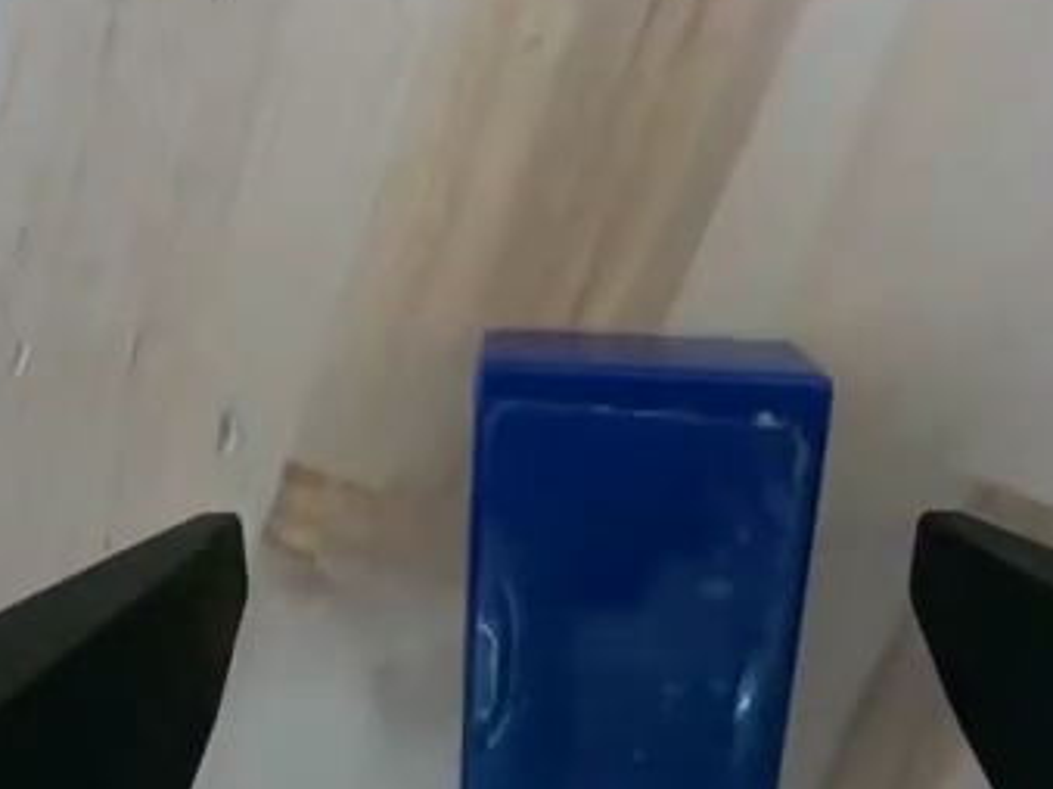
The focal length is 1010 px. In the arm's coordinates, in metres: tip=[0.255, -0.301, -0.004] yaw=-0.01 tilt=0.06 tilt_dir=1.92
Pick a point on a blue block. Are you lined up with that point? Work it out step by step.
Blue block: at (647, 458)
Going straight down, the gripper lands at: (586, 547)
Offset right in the image ≈ 0.005 m
Offset up in the image ≈ 0.015 m
Image right, in the arm's axes = (cos(yaw), sin(yaw)) = (cos(-0.01), sin(-0.01)) = (1.000, -0.010)
Image up, in the arm's axes = (-sin(yaw), cos(yaw)) = (0.010, 1.000)
Move = offset right × image right + offset up × image up = 0.005 × (1.000, -0.010) + 0.015 × (0.010, 1.000) = (0.005, 0.015) m
Goal = tip + move = (0.255, -0.301) + (0.005, 0.015) = (0.260, -0.286) m
Length of the move = √(0.005² + 0.015²) = 0.016 m
Lined up (within 0.02 m)? 0.016 < 0.02, so yes
